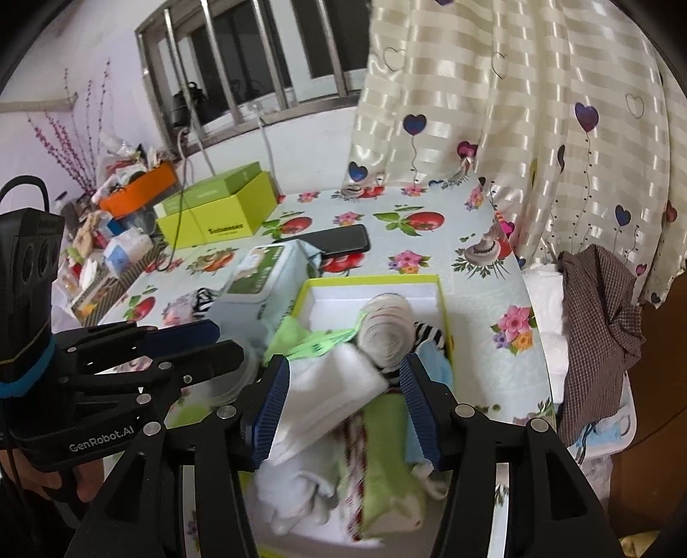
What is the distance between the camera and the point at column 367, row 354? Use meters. 0.196 m
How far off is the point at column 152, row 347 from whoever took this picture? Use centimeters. 13.4 cm
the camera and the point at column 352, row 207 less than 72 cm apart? yes
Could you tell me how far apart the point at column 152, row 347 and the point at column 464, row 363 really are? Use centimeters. 25.7 cm
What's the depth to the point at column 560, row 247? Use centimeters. 48.3 cm
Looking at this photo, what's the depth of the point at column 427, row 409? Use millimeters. 80 mm
